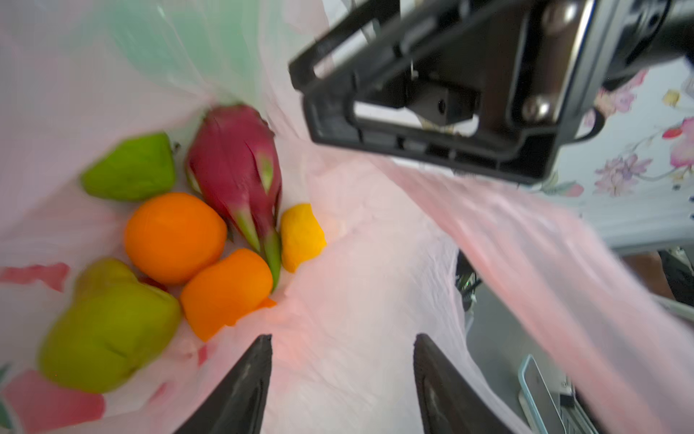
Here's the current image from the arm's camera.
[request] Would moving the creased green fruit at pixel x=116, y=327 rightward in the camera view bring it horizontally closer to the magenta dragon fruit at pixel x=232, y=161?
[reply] Yes.
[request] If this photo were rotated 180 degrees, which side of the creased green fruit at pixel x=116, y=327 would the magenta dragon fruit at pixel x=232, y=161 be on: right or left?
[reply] Left.
